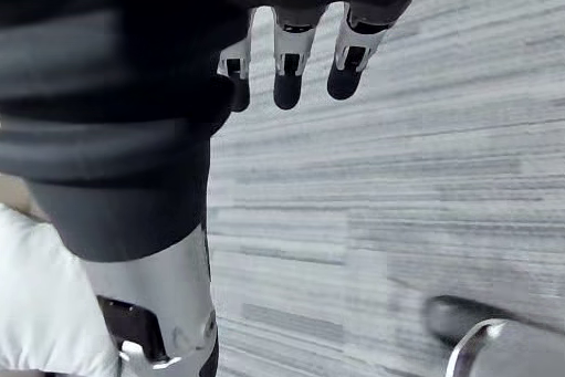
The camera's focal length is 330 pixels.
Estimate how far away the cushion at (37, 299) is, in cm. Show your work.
Real size ≈ 35.3 cm
Edges: (32, 368), (43, 223)
Apparent size = sqrt((43 - 32)^2 + (368 - 223)^2) = 145 px
Depth = focal length * real size / apparent size = 330 * 35.3 / 145 = 80.3 cm
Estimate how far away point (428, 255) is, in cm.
52.0
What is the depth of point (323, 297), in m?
0.596
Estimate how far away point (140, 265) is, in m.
0.073
